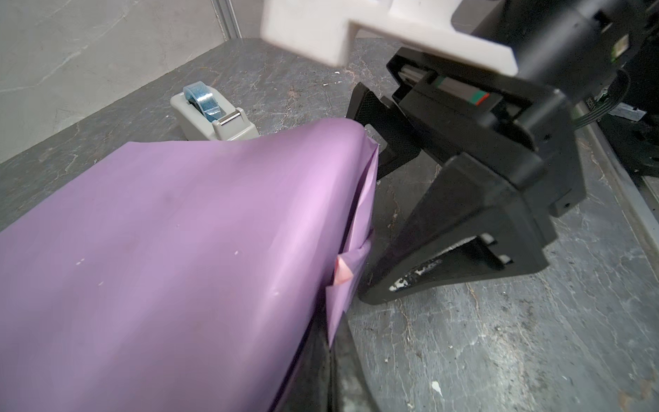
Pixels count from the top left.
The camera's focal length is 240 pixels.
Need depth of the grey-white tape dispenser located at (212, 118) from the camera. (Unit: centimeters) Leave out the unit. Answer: 27.6
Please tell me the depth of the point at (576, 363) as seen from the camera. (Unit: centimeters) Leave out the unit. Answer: 13.1
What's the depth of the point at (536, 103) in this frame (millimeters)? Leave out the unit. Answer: 68
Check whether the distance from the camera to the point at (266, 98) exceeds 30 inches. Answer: no
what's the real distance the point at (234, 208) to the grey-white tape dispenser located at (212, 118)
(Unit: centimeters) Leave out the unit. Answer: 22.5
